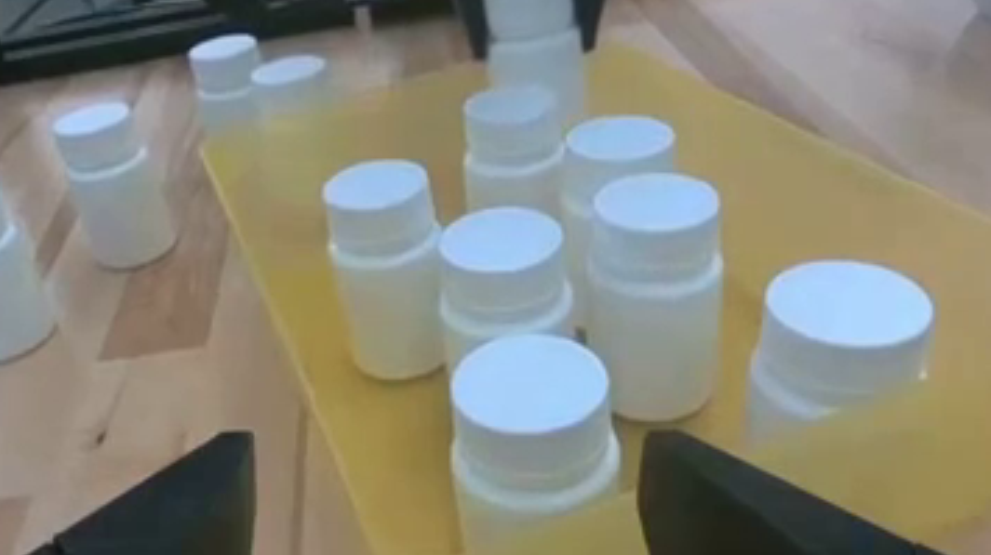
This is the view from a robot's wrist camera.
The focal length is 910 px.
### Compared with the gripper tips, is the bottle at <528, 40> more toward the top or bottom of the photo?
Top

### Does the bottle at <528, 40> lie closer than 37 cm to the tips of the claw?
Yes

